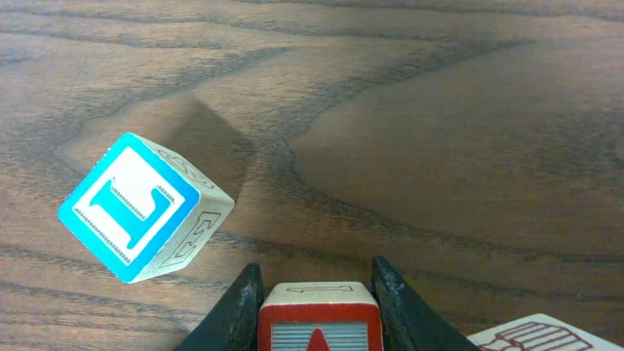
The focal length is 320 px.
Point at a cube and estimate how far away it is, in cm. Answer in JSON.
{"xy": [143, 211], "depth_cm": 8.2}
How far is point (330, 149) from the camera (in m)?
0.112
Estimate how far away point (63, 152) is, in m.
0.120
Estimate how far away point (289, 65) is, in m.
0.119
